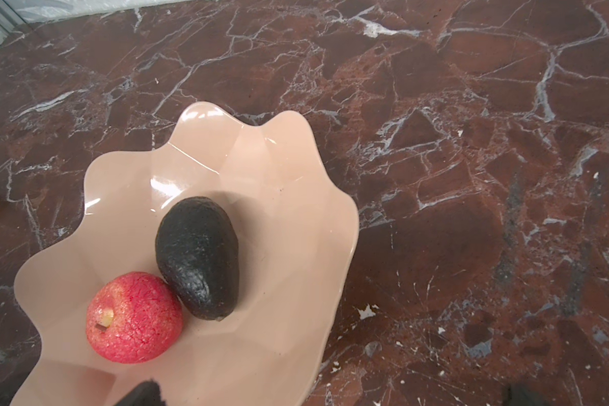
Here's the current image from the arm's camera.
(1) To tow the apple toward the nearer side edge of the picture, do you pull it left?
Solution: yes
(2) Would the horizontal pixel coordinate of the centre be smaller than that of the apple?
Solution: no
